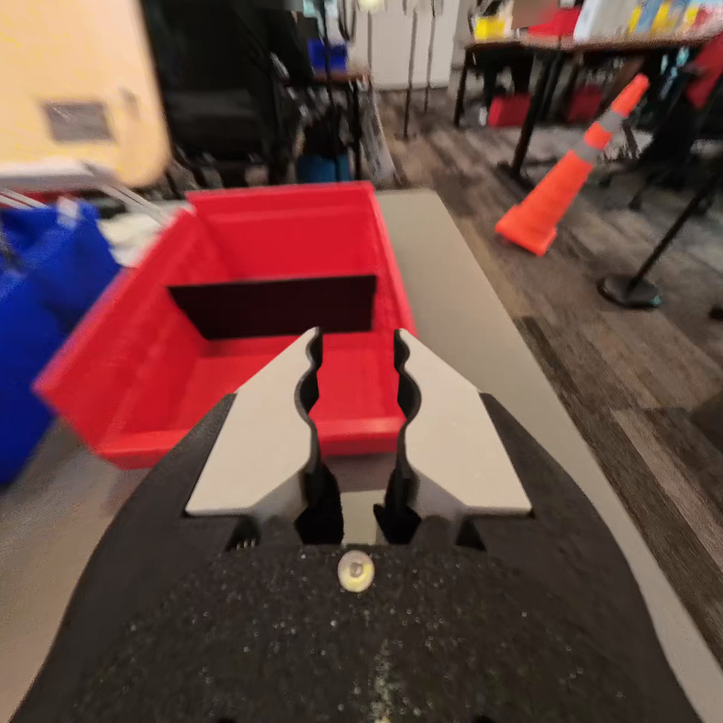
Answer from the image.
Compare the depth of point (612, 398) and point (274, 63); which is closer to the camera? point (612, 398)
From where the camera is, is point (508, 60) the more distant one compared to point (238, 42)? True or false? True
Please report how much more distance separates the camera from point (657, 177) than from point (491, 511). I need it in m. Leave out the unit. 2.05
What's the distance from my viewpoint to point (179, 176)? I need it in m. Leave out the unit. 2.59
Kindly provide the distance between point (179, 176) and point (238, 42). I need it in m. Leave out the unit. 1.75
